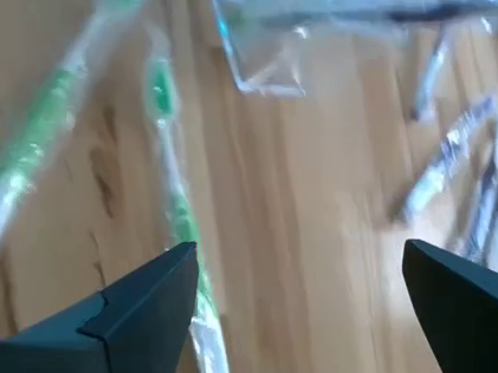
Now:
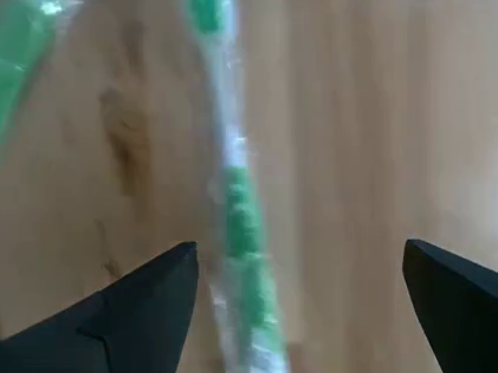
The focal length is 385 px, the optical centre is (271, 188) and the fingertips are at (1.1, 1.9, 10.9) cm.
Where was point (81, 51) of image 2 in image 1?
[77, 124]
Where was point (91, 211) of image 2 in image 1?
[84, 226]
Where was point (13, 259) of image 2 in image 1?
[29, 261]
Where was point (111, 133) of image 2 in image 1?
[97, 174]
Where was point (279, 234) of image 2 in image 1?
[208, 237]
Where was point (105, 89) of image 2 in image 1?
[93, 146]
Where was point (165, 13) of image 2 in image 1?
[130, 103]
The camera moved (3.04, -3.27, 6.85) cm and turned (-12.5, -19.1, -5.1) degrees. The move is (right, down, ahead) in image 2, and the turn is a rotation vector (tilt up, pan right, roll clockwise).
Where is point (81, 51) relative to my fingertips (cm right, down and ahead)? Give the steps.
Match in image 1: (77, 124)
Lens distortion: small
Corrected for the turn = (77, 124) rotated by (12.5, 19.1, 5.1) degrees = (222, 33)
Parallax in x = 222 − 81 = 141 px
Pixels from centre = 222 − 271 = -49 px
Depth = (focal length × move right − pixels from centre × move ahead) / parallax = (385 × 3.04 − (-49) × 6.85) / 141 = (1170.4 − (-335.65)) / 141 = 1506.05 / 141 = 10.7 cm
Right of the camera ≈ -5.4 cm
Down from the camera ≈ -3.9 cm
Offset = (right, down, depth) − fingertips = (-5.4, -3.9, 10.7) − (1.1, 1.9, 10.9) = (-6.5, -5.8, -0.2) cm
Between the fingers? no
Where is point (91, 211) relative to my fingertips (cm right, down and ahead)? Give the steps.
Match in image 1: (84, 226)
Lens distortion: small
Corrected for the turn = (84, 226) rotated by (12.5, 19.1, 5.1) degrees = (226, 131)
Parallax in x = 226 − 91 = 135 px
Pixels from centre = 226 − 271 = -45 px
Depth = (focal length × move right − pixels from centre × move ahead) / parallax = (385 × 3.04 − (-45) × 6.85) / 135 = (1170.4 − (-308.25)) / 135 = 1478.65 / 135 = 11.0 cm
Right of the camera = (x − centre x) × depth / focal length = (91 − 271) × 11.0 / 385 = -5.1 cm
Down from the camera = (y − centre y) × depth / focal length = (211 − 188) × 11.0 / 385 = 0.7 cm
Offset = (right, down, depth) − fingertips = (-5.1, 0.7, 11.0) − (1.1, 1.9, 10.9) = (-6.2, -1.2, 0.1) cm
Between the fingers? no
